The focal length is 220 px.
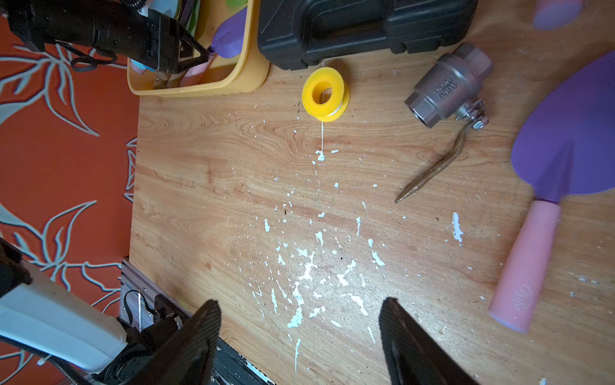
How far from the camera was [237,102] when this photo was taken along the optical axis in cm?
39.1

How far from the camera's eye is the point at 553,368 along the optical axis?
0.19 m

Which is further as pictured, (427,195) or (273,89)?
(273,89)

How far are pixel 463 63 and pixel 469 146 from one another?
77 mm

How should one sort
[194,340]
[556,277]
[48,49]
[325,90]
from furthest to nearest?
[48,49]
[325,90]
[556,277]
[194,340]

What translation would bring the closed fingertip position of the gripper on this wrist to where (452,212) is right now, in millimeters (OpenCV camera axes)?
(159, -27, 131)

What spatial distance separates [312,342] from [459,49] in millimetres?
367

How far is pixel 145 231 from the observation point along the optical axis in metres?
0.57

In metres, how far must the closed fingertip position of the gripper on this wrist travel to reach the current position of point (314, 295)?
0.23

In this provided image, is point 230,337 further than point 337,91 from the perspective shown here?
Yes

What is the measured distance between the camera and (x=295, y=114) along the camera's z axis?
0.33 m

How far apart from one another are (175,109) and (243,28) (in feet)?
0.86

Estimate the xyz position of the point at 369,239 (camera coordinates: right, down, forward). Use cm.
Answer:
(8.6, 6.0, 27.0)

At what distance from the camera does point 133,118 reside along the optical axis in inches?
24.35

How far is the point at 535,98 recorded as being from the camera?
0.19m

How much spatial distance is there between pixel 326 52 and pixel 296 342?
378mm

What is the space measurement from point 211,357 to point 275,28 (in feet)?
0.99

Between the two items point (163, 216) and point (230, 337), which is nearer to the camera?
point (230, 337)

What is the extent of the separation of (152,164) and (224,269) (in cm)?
33.8

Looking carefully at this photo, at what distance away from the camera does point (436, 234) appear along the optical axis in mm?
233

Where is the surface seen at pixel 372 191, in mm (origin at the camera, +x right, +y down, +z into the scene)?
(89, 4, 268)

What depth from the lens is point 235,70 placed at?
0.967 feet

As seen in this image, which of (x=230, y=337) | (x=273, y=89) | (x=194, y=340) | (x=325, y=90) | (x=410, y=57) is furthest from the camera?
(x=230, y=337)

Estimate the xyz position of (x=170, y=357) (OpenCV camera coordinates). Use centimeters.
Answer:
(-3.9, 4.7, 6.5)

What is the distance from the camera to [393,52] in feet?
0.80

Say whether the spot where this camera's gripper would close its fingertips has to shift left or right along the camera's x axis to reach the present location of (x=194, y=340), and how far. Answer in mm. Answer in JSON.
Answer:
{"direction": "left", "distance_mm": 37}

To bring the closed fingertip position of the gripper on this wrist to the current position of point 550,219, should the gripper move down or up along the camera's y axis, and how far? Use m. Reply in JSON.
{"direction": "up", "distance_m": 0.026}
